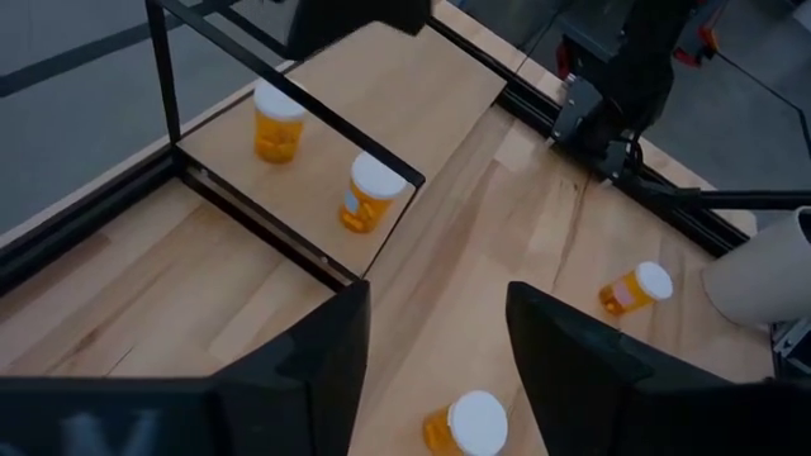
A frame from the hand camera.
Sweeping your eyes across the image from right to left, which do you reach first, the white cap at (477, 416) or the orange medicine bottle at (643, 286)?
The orange medicine bottle.
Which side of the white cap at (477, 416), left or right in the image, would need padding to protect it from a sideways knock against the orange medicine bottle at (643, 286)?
Right.
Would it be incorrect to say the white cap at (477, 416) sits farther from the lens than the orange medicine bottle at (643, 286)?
Yes.
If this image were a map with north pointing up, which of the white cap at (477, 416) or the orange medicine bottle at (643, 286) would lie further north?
The orange medicine bottle.
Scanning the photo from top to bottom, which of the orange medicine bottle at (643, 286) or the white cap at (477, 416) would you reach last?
The white cap.
